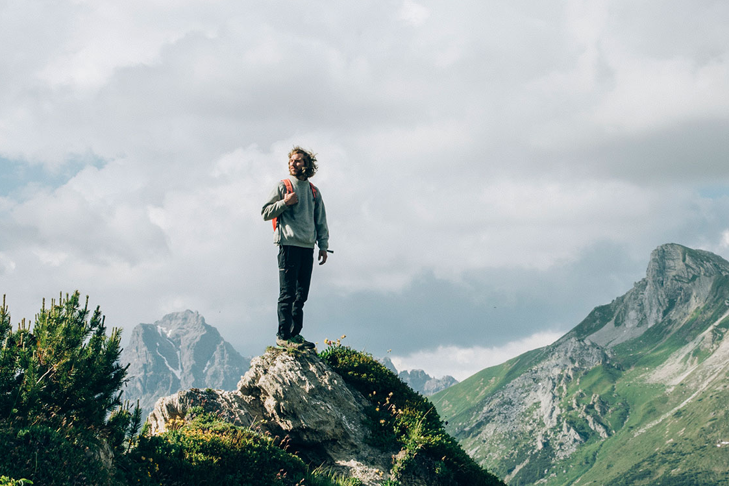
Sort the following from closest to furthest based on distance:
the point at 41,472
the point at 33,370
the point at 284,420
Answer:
the point at 41,472 < the point at 33,370 < the point at 284,420

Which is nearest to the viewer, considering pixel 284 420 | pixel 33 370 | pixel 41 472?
pixel 41 472

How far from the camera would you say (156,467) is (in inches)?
534

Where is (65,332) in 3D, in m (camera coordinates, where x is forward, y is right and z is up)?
(14.70, -5.86, -1.82)

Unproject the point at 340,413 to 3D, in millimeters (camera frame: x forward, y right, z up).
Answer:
(19815, -636, -4750)

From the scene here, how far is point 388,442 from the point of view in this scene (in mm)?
19817

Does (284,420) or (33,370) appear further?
(284,420)

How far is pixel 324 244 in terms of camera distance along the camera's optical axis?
19922 mm

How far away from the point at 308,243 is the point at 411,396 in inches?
254

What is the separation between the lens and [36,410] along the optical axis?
13.2 meters

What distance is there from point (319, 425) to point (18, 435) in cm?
911

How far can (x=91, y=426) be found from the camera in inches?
531

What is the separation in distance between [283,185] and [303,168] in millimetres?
745

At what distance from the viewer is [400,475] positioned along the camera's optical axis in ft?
60.7

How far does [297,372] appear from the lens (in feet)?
65.6

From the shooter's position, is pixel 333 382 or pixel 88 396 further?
pixel 333 382

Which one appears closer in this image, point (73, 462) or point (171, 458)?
point (73, 462)

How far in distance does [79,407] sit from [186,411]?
203 inches

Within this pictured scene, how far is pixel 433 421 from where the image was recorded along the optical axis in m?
21.8

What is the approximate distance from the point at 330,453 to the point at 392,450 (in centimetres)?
175

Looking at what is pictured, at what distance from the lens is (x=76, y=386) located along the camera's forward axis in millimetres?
13945

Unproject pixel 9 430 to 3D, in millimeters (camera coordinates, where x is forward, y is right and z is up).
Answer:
(11632, -5547, -2985)

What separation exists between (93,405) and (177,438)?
1.78 metres
